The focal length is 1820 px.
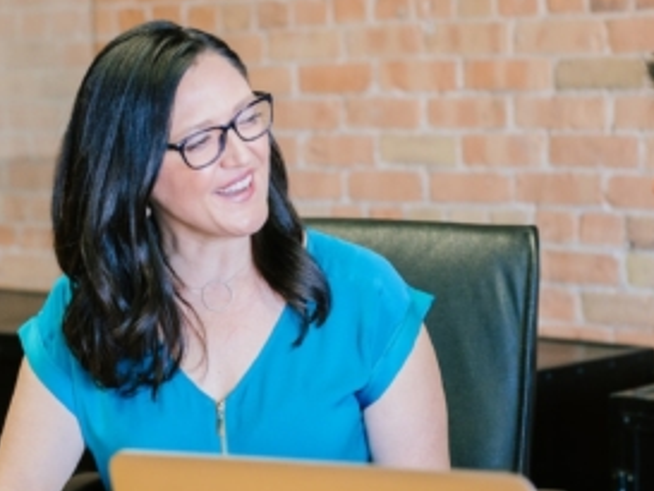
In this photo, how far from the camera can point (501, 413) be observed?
87.8 inches

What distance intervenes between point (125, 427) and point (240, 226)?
281 millimetres

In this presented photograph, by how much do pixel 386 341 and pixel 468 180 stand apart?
1312mm

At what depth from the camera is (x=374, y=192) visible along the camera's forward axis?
11.6 feet

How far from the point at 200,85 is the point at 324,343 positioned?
340 millimetres

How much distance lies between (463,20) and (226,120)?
1.39 metres

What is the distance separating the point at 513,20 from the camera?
328cm

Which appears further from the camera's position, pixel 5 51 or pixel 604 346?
pixel 5 51

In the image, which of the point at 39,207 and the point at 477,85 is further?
the point at 39,207

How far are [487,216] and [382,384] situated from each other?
4.31 feet

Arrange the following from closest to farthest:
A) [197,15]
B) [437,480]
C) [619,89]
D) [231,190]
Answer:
[437,480] < [231,190] < [619,89] < [197,15]

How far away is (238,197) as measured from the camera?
2038mm

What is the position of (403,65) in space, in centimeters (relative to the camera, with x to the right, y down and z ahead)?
(14, -34, 345)

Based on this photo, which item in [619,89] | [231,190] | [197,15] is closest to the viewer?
[231,190]

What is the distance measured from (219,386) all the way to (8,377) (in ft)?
4.57

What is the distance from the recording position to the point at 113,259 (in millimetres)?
2114

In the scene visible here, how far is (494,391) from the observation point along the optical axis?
7.33 ft

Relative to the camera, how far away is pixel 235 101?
6.72ft

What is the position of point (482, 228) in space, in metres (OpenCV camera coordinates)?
(0.19, -0.02, 2.26)

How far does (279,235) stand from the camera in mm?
2183

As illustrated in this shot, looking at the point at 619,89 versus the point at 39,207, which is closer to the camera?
the point at 619,89

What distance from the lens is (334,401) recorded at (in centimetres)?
211

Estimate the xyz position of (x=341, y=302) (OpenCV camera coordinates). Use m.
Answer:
(0.02, 0.07, 2.16)
